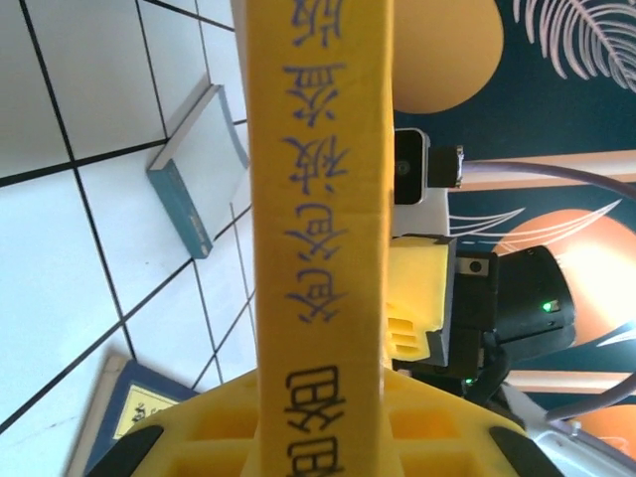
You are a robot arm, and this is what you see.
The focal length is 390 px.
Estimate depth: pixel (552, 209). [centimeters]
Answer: 54.5
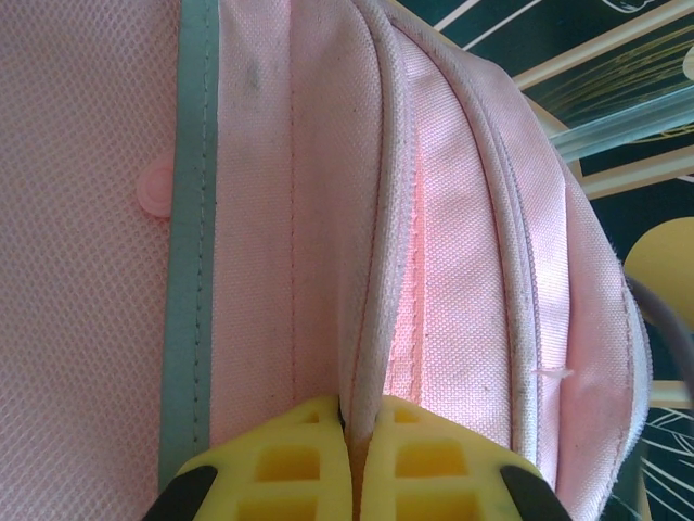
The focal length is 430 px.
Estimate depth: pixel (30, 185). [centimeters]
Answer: 9.1
